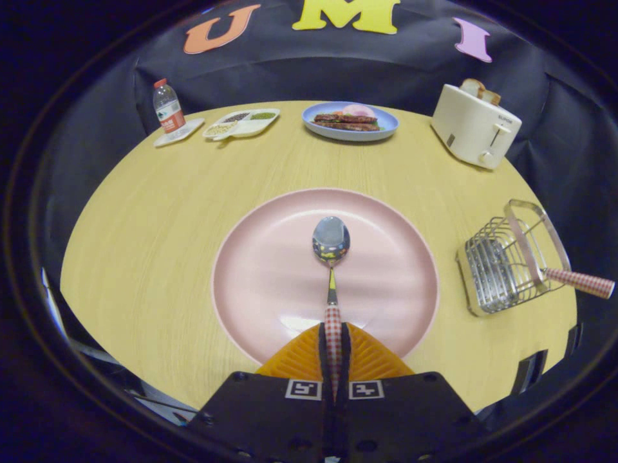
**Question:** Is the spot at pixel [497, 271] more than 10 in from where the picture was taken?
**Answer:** no

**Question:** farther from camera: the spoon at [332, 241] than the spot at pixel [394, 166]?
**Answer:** no

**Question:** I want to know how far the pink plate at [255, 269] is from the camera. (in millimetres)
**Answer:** approx. 192 mm

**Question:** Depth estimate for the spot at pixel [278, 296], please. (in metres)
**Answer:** approx. 0.177 m

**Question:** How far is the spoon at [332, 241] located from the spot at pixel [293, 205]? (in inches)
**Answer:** approx. 2.7 in

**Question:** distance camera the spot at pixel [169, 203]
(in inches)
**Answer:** approx. 10.4 in

